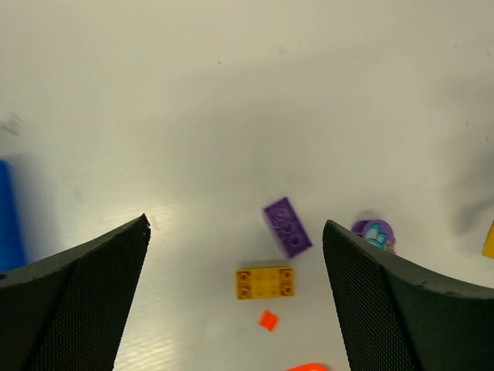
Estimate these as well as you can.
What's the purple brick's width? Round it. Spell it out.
Three centimetres

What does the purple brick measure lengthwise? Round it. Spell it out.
Six centimetres

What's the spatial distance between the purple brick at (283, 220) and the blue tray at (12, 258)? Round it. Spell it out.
Twenty-seven centimetres

